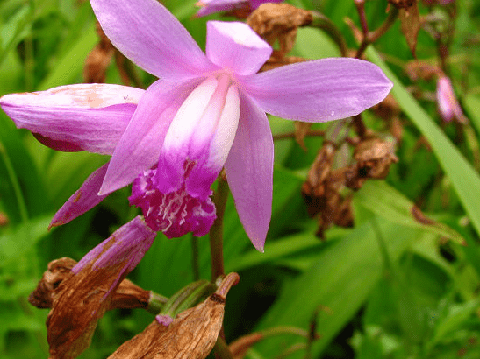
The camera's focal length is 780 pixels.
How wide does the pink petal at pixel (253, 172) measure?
About 0.007m, judging by the image.
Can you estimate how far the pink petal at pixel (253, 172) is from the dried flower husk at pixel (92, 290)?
Looks like 0.031m.
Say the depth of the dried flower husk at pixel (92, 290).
Depth: 0.121m.
